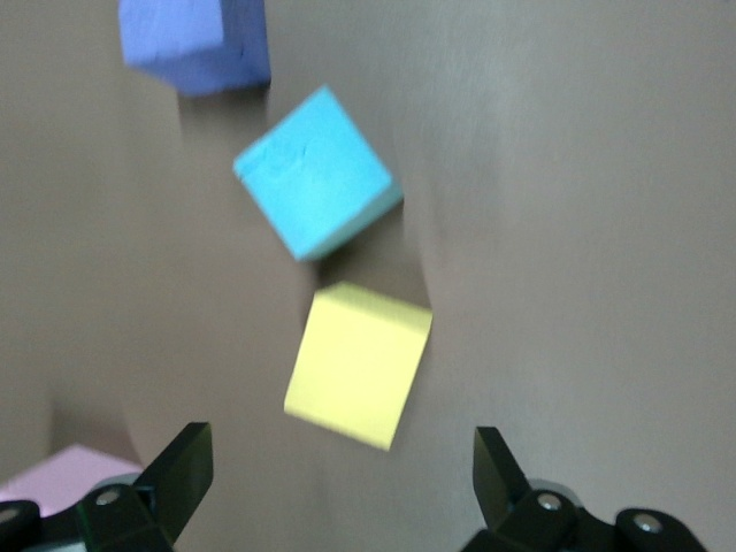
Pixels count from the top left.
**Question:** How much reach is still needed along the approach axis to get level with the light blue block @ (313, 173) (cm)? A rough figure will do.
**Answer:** Roughly 7 cm ahead of the tips.

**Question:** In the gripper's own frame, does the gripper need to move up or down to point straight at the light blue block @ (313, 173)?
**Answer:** The gripper should go up.

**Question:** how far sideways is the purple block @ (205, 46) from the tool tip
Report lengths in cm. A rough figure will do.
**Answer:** My estimate is 7 cm left.

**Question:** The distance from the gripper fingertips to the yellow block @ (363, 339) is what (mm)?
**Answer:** 68 mm, roughly.

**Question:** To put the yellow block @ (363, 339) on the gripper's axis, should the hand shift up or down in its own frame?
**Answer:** Shift up.

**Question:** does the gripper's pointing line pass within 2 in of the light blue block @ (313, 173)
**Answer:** no

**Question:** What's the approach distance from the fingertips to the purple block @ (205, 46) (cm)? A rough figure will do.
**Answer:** Looks like 8 cm.

